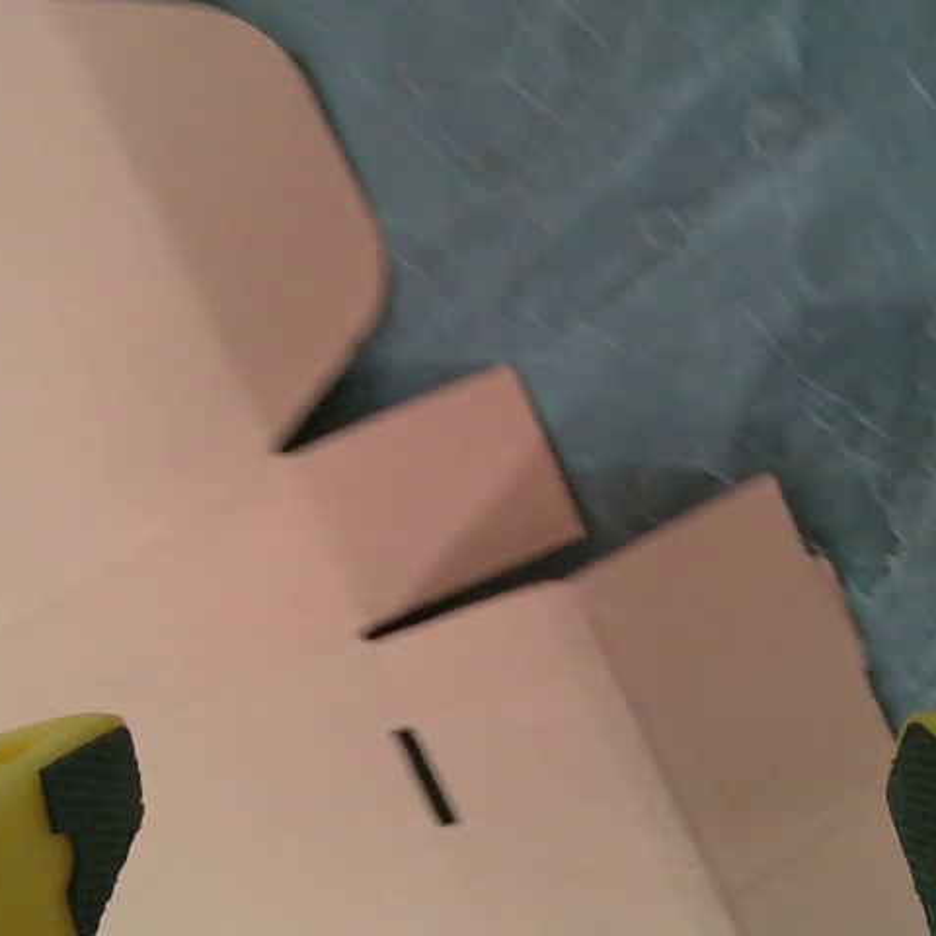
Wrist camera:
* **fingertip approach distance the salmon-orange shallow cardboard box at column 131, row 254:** 9.5cm
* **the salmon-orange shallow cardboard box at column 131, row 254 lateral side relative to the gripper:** Left
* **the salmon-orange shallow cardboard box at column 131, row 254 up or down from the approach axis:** Up
